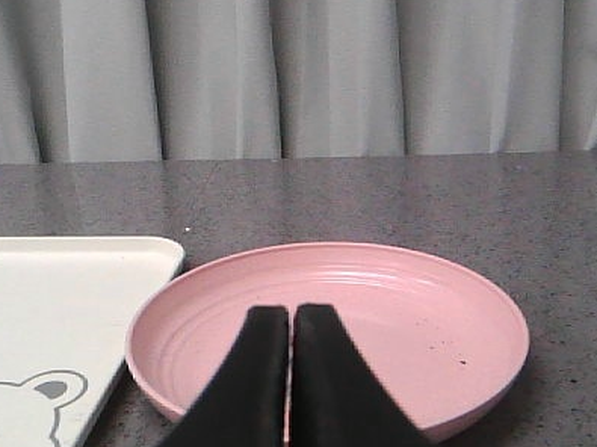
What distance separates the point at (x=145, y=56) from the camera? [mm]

752

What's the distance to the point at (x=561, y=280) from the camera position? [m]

0.487

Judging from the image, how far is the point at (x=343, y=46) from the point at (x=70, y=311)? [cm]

42.4

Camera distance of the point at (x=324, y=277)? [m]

0.468

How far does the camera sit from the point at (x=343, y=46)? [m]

0.756

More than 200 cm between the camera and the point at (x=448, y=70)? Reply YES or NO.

NO

